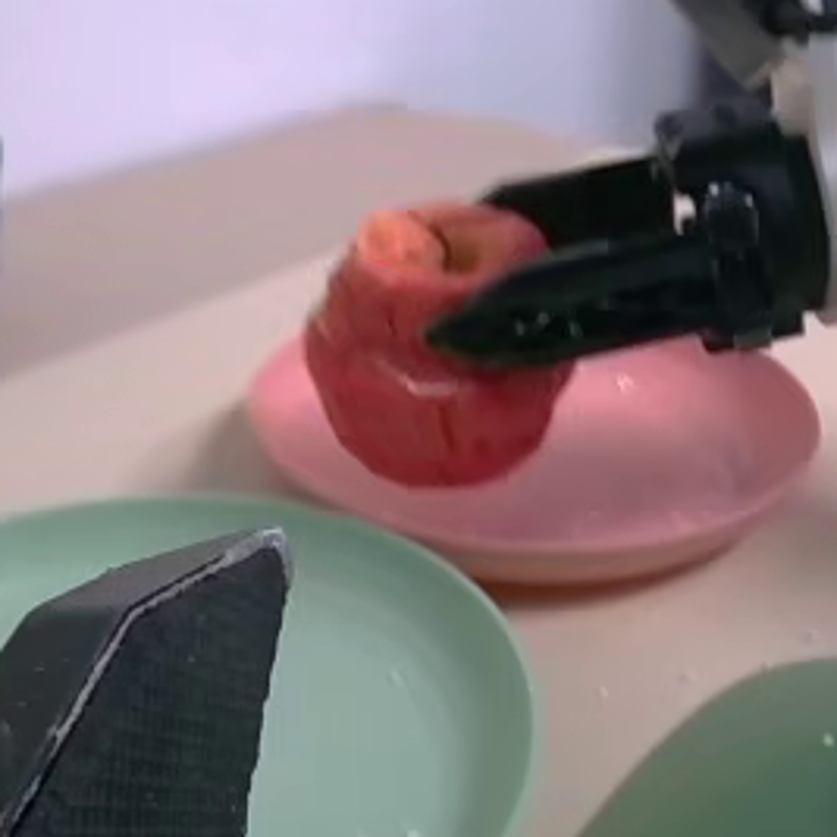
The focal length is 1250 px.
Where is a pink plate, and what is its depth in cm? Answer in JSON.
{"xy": [675, 443], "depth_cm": 43.3}
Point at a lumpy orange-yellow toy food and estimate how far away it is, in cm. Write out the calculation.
Position in the image: (431, 421)
Edge pixels: (407, 212), (462, 485)
Span in pixels = sqrt((462 - 407)^2 + (485 - 212)^2) = 278 px
True span: about 7.9 cm
Distance = focal length * true span / span in pixels = 1250 * 7.9 / 278 = 35.5 cm
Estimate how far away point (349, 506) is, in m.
0.364
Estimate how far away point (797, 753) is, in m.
0.300
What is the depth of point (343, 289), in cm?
34.0
